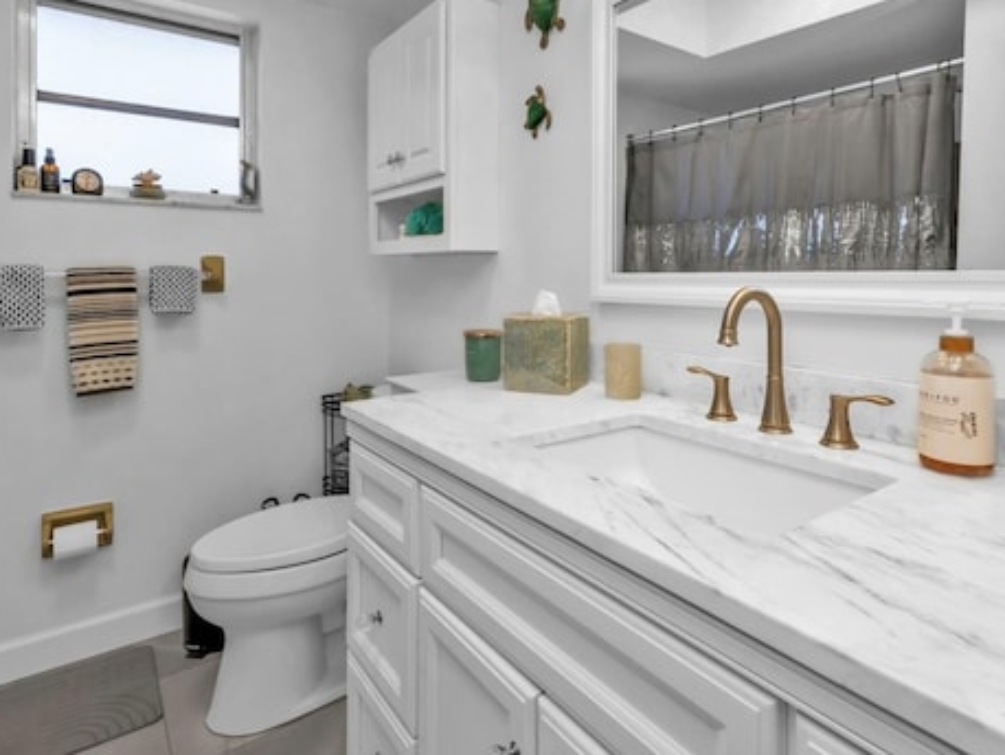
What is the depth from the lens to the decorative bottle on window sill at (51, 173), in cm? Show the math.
Edges: (50, 148), (50, 193)
Physical size across the line of sight ≈ 13.8 cm
Apparent size = 193 - 148 = 45 px
Focal length ≈ 600 px
Distance from the camera = focal length · physical size / apparent size = 600 · 13.8 / 45 = 184.0 cm
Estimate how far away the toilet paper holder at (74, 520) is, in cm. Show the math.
Edges: (40, 537), (114, 525)
Physical size across the line of sight ≈ 23.2 cm
Apparent size = √((114 - 40)² + (537 - 525)²) = 75 px
Distance from the camera = focal length · physical size / apparent size = 600 · 23.2 / 75 = 185.6 cm
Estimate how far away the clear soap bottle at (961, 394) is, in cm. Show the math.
Edges: (957, 313), (956, 474)
Physical size across the line of sight ≈ 21.3 cm
Apparent size = √((957 - 956)² + (474 - 313)²) = 161 px
Distance from the camera = focal length · physical size / apparent size = 600 · 21.3 / 161 = 79.4 cm
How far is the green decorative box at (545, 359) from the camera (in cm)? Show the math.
Edges: (502, 354), (591, 354)
Physical size across the line of sight ≈ 20.6 cm
Apparent size = 591 - 502 = 89 px
Distance from the camera = focal length · physical size / apparent size = 600 · 20.6 / 89 = 138.9 cm
